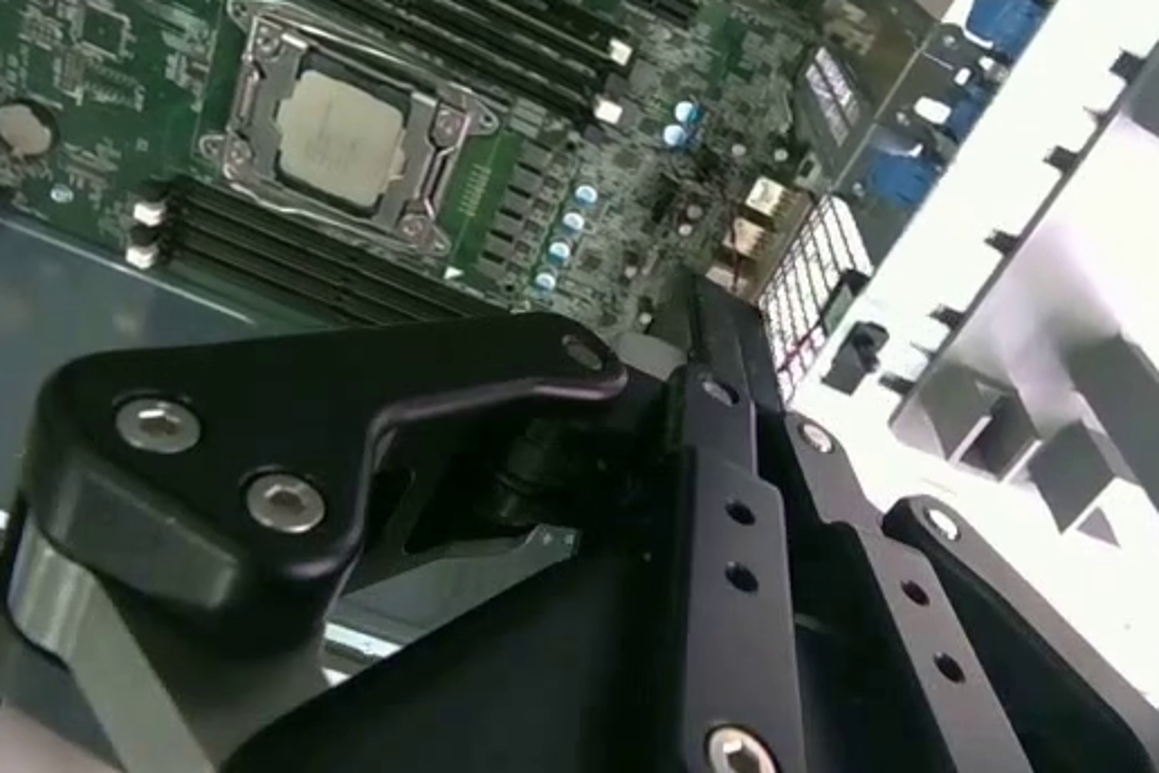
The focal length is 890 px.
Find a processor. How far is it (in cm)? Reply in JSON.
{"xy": [349, 122], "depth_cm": 32.9}
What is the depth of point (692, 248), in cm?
35.8
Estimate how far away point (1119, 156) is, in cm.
34.6
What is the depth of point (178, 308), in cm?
36.6
